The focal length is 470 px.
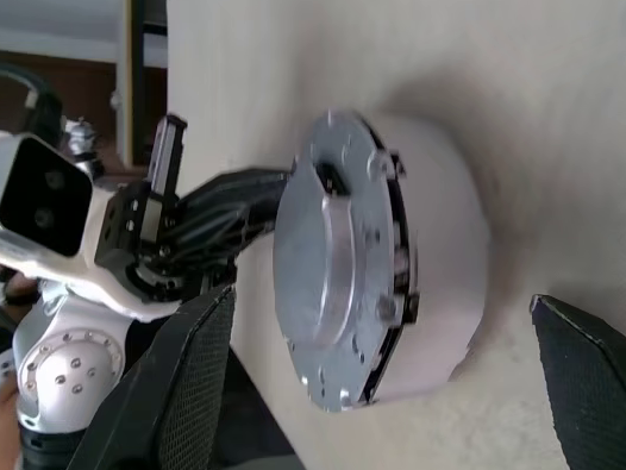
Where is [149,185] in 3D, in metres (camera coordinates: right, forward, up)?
(-0.070, 0.202, 0.022)

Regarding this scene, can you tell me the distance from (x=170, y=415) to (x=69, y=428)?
22.8cm

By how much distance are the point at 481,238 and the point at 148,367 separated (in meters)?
0.081

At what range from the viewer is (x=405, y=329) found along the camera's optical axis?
0.103 metres

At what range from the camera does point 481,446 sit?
127mm

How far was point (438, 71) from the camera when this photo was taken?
13.9cm

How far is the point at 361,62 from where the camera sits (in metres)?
0.180

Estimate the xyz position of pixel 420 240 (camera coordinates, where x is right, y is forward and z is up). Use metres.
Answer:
(0.023, 0.101, -0.001)

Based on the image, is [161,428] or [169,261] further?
[169,261]

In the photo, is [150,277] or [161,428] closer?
[161,428]

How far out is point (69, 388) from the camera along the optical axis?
0.814ft

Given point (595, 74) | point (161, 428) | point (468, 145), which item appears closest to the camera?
point (161, 428)

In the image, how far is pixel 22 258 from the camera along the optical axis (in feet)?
0.569

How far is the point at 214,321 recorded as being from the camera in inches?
3.47

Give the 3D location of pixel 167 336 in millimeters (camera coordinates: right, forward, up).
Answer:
(-24, 79, -17)

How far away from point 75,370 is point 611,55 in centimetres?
26.5

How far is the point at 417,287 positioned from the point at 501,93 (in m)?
0.055

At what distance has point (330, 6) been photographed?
0.660 ft

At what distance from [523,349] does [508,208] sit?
0.034 m

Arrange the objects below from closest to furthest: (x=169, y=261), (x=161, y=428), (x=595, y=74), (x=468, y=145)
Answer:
(x=161, y=428) < (x=595, y=74) < (x=468, y=145) < (x=169, y=261)

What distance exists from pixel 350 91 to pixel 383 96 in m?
0.026

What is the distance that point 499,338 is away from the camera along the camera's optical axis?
0.119 metres

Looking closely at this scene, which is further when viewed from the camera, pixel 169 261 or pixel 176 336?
pixel 169 261
